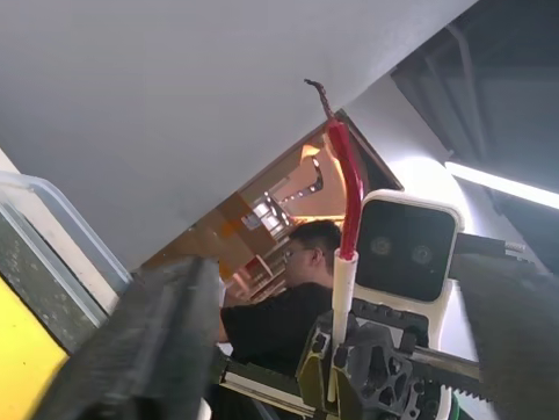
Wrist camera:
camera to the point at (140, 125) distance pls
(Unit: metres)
0.845 metres
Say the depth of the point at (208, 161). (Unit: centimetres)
97.3 centimetres
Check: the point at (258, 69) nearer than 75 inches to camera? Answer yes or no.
yes
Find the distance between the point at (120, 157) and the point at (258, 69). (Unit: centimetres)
31.0 centimetres
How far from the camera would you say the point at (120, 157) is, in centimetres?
86.2 centimetres
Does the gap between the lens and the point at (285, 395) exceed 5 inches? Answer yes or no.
yes
